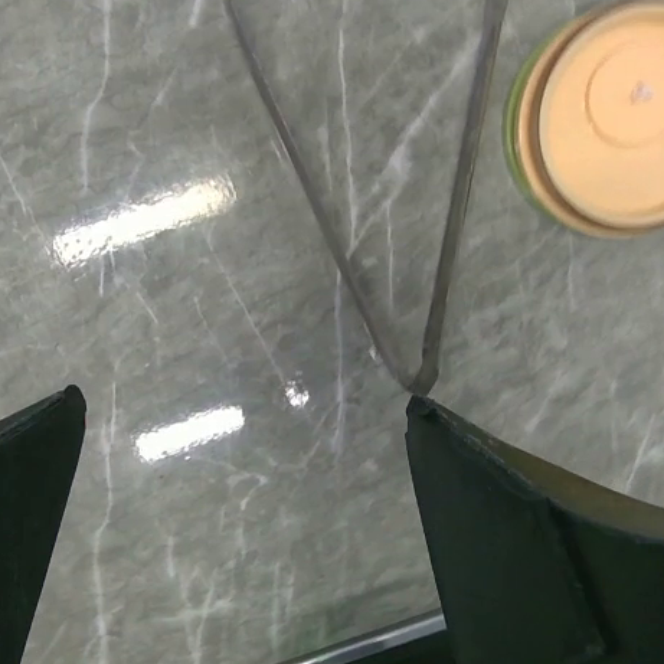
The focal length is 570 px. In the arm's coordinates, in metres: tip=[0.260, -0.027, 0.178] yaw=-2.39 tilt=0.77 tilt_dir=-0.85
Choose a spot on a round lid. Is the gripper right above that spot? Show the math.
Round lid: at (634, 133)
Spot straight below the gripper: (247, 336)
Gap right in the picture ≈ 0.194 m
Gap up in the picture ≈ 0.108 m
Picture right, in the arm's axes = (cos(yaw), sin(yaw)) = (cos(-2.39), sin(-2.39)) = (-0.731, -0.683)
Picture up, in the arm's axes = (-sin(yaw), cos(yaw)) = (0.683, -0.731)
Move = gap right × picture right + gap up × picture up = 0.194 × (-0.731, -0.683) + 0.108 × (0.683, -0.731) = (-0.068, -0.211) m
New position = tip + move = (0.260, -0.027) + (-0.068, -0.211) = (0.192, -0.238) m
Length of the move = √((-0.068)² + (-0.211)²) = 0.222 m
Lined up (within 0.02 m)? 0.222 ≥ 0.02, so no
